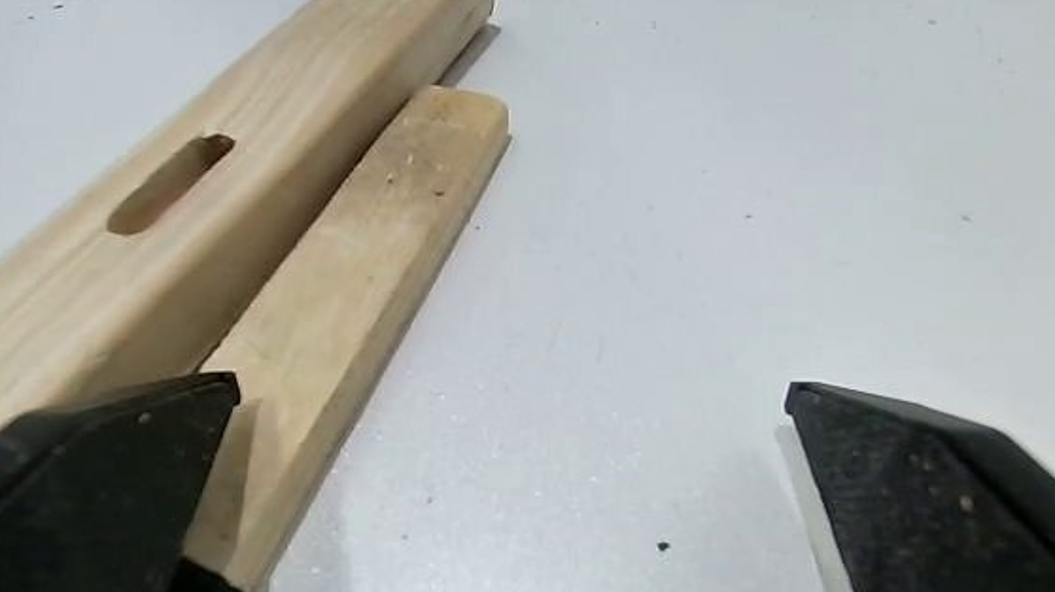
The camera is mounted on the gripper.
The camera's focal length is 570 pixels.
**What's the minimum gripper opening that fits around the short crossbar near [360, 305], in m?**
I'd put it at 0.03 meters.

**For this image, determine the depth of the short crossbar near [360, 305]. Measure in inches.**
It's 4 inches away.

